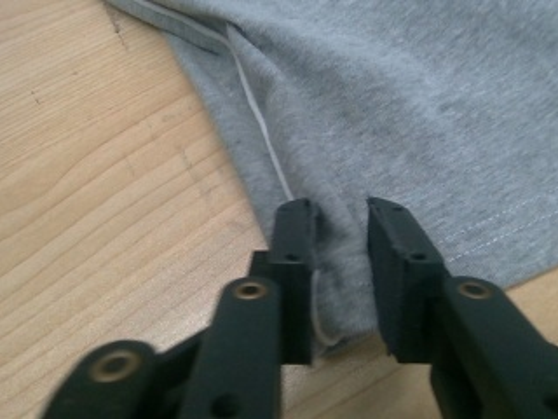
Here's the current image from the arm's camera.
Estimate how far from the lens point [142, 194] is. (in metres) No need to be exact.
Roughly 0.14 m.
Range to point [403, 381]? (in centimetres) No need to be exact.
Roughly 10 cm.
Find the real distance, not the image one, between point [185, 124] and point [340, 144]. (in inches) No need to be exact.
Roughly 3 in.
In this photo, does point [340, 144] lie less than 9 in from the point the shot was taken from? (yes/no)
Yes.
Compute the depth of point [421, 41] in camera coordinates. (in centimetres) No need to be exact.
Roughly 12 cm.
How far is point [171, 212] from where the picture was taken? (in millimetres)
Roughly 132 mm.
